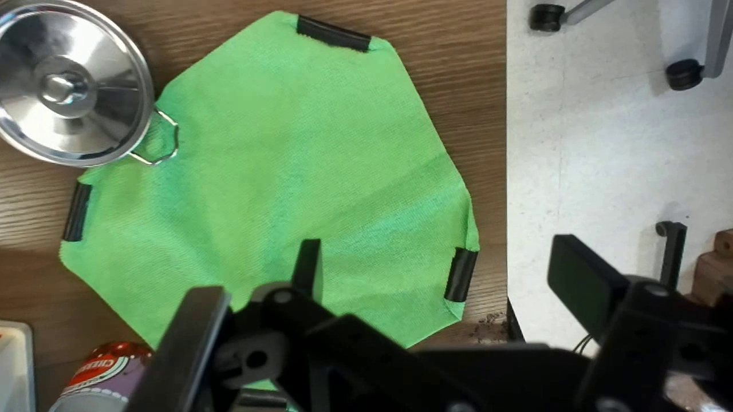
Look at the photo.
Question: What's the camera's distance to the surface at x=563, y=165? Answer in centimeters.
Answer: It's roughly 114.2 centimeters from the lens.

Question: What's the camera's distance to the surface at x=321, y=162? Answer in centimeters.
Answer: It's roughly 33.0 centimeters from the lens.

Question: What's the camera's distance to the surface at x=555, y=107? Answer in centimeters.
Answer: It's roughly 107.5 centimeters from the lens.

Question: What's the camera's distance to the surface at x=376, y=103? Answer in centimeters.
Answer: It's roughly 31.9 centimeters from the lens.

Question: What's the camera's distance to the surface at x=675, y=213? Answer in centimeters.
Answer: It's roughly 123.3 centimeters from the lens.

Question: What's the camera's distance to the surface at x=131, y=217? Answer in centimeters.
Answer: It's roughly 32.6 centimeters from the lens.

